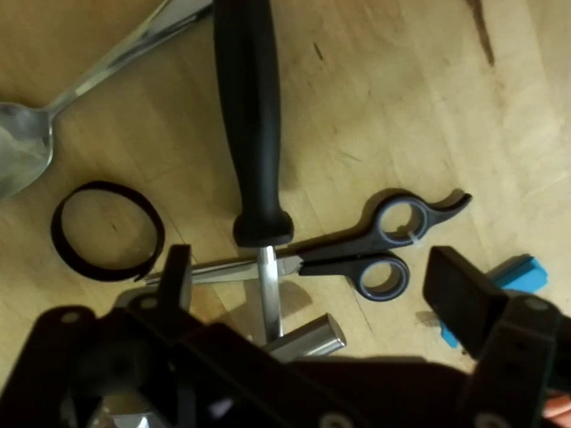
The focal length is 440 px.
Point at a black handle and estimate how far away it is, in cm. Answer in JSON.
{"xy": [245, 40], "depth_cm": 17.1}
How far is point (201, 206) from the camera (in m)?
0.228
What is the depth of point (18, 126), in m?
0.199
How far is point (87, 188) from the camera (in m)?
0.222
